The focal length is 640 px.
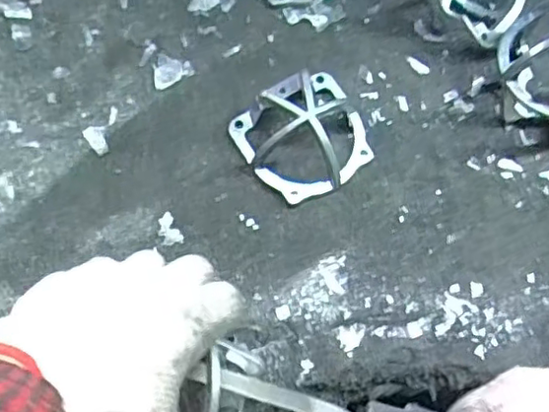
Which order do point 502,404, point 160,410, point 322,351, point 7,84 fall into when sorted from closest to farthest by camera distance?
point 160,410
point 502,404
point 322,351
point 7,84

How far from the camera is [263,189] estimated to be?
16.95 inches

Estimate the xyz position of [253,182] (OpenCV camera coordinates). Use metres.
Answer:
(-0.014, -0.016, 0.432)

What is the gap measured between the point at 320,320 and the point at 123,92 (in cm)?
20.7

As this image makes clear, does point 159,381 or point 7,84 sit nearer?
point 159,381

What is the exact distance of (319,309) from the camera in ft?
1.345

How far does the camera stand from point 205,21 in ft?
1.551

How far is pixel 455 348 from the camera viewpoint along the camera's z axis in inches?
15.79

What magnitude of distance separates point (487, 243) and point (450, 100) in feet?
0.344

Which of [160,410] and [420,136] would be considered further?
[420,136]

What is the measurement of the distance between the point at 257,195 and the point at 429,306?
13.3 centimetres

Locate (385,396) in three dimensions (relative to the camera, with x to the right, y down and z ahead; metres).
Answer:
(0.069, 0.118, 0.397)

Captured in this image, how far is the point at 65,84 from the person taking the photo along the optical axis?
0.445 metres

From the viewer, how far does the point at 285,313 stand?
40.9cm

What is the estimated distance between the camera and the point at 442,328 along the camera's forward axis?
404 mm

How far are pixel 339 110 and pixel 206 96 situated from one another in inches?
3.67

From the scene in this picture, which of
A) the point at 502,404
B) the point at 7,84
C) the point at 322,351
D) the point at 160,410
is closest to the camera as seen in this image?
the point at 160,410

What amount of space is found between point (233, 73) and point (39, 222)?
6.52 inches

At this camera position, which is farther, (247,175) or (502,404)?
(247,175)

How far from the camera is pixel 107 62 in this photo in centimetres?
45.3

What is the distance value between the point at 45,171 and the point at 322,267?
0.634ft

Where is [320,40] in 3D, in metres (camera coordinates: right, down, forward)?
(0.034, -0.120, 0.467)

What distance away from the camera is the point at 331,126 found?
0.441 metres
